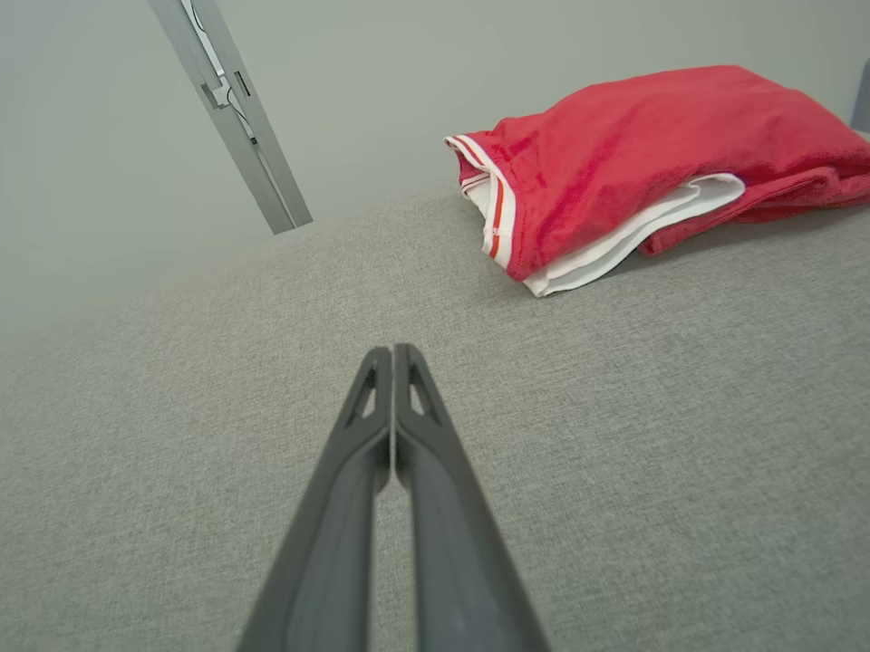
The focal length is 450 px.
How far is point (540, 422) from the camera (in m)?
0.197
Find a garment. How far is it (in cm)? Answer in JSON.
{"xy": [650, 163], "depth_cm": 23.7}
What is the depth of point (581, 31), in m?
0.633
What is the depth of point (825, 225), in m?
0.232
